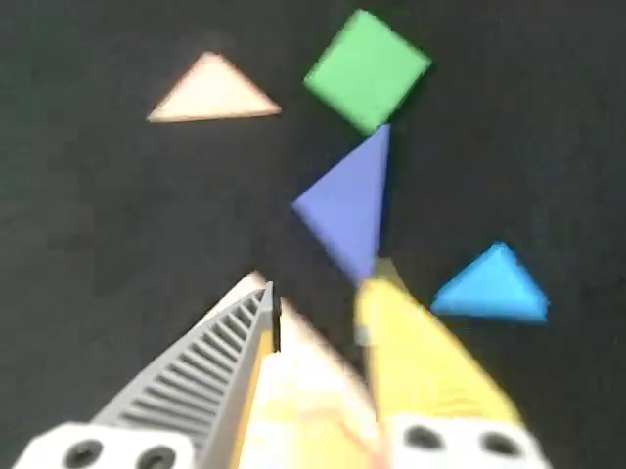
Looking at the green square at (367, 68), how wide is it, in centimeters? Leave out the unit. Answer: 3.6
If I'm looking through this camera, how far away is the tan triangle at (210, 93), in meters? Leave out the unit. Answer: 0.180
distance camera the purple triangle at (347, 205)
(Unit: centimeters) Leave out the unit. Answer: 17.9
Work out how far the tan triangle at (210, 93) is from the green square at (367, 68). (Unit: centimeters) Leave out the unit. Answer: 6.3
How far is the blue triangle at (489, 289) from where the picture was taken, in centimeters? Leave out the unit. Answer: 18.0
